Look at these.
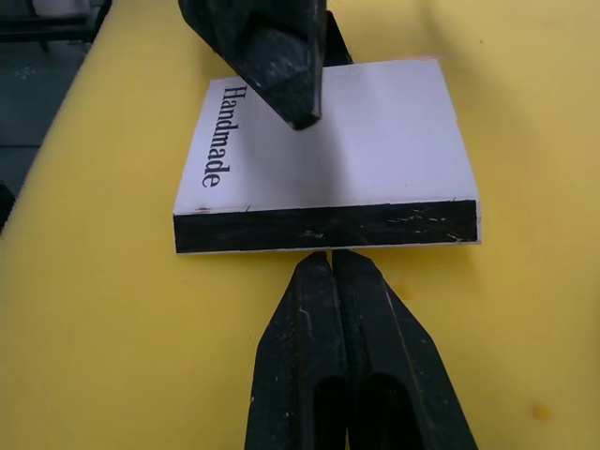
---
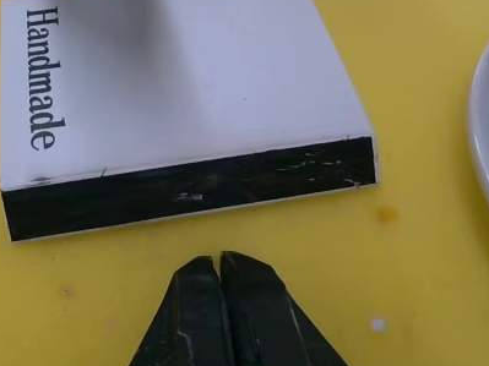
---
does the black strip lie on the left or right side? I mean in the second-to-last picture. right
